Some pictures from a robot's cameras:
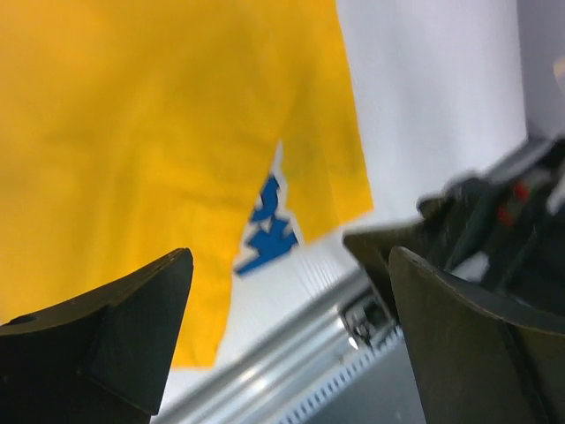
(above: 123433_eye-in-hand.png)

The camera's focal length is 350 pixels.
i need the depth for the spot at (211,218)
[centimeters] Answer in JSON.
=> {"result_cm": 31}
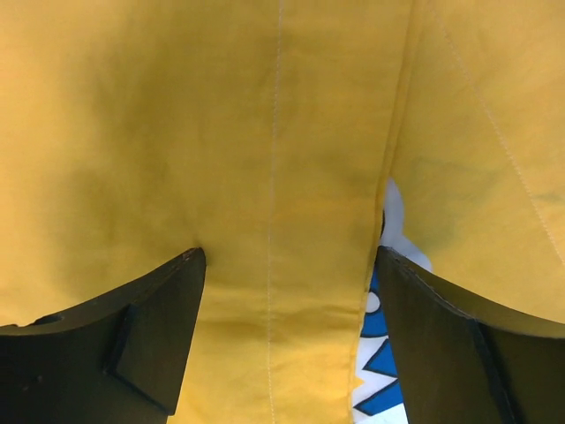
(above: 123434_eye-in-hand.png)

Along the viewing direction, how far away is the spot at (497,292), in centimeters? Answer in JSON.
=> {"result_cm": 16}
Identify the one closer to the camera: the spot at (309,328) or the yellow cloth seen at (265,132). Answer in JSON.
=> {"result": "yellow cloth seen at (265,132)"}
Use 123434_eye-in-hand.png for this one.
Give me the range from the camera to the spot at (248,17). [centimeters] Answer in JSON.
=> {"result_cm": 11}
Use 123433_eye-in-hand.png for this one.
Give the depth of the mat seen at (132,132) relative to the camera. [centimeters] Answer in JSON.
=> {"result_cm": 26}
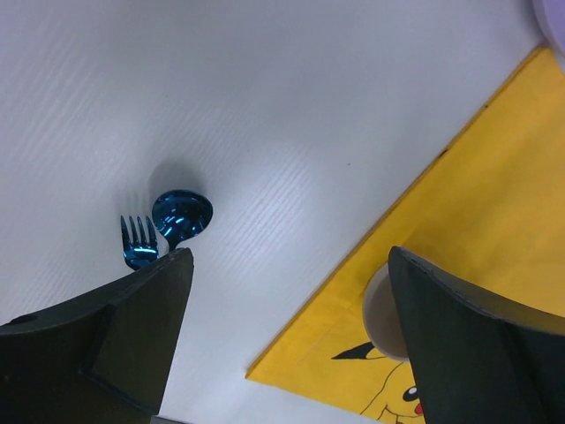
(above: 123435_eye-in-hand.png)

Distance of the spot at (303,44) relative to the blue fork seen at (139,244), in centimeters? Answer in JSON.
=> {"result_cm": 18}
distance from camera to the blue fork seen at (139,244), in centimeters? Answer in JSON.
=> {"result_cm": 25}
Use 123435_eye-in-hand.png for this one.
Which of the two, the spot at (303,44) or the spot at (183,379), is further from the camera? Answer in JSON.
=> {"result": "spot at (183,379)"}
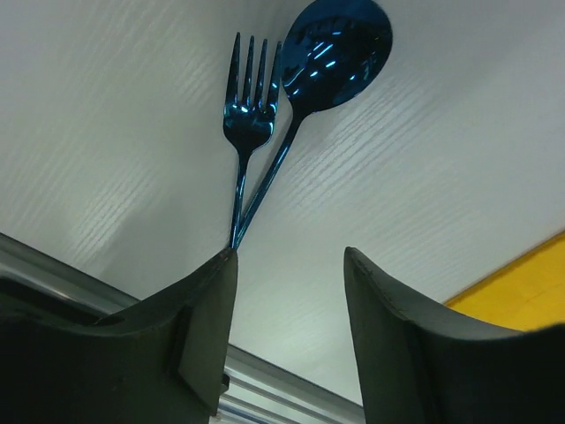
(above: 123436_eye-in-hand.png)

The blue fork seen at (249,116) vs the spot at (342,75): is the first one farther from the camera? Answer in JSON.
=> {"result": true}
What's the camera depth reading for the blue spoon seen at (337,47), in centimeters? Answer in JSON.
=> {"result_cm": 12}
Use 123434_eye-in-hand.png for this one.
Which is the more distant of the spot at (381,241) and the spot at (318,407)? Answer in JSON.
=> {"result": "spot at (318,407)"}
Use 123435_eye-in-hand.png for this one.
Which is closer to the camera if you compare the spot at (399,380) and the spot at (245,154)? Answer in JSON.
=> {"result": "spot at (245,154)"}
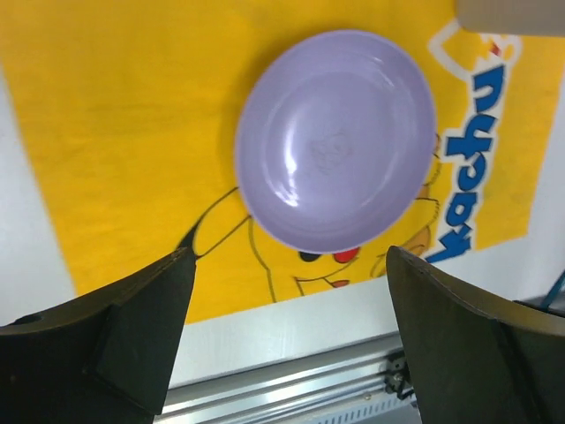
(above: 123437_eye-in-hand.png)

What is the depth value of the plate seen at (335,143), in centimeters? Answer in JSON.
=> {"result_cm": 33}
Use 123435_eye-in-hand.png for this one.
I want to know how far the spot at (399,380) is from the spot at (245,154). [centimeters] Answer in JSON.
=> {"result_cm": 34}
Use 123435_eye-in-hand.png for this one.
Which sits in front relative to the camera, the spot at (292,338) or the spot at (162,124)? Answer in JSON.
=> {"result": "spot at (162,124)"}
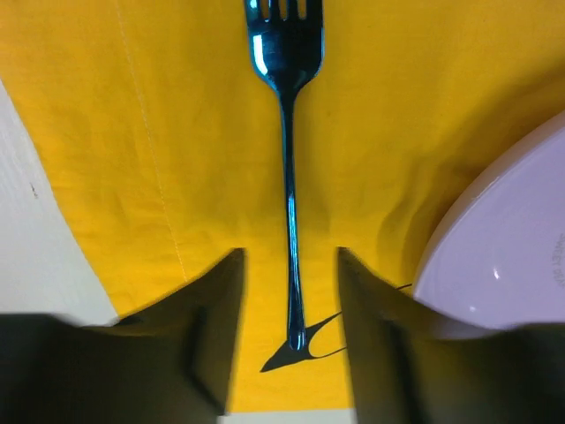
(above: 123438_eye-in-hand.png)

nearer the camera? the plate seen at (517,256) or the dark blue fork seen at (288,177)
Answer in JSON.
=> {"result": "dark blue fork"}
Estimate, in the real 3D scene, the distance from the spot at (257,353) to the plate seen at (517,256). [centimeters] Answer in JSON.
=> {"result_cm": 15}
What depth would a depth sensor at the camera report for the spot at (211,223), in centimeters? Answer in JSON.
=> {"result_cm": 15}
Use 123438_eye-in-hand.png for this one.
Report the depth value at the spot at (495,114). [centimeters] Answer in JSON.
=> {"result_cm": 13}
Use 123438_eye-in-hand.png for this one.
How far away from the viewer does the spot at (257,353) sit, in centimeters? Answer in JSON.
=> {"result_cm": 22}
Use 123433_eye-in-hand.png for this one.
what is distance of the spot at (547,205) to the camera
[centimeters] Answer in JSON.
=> {"result_cm": 16}
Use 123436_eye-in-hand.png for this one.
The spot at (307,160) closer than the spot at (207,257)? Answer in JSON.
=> {"result": true}
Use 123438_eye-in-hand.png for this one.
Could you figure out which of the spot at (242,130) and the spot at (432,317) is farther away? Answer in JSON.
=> {"result": "spot at (242,130)"}
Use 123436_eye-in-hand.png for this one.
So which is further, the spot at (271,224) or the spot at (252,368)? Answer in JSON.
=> {"result": "spot at (252,368)"}
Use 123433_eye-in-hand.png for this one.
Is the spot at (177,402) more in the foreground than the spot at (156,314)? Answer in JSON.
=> {"result": false}
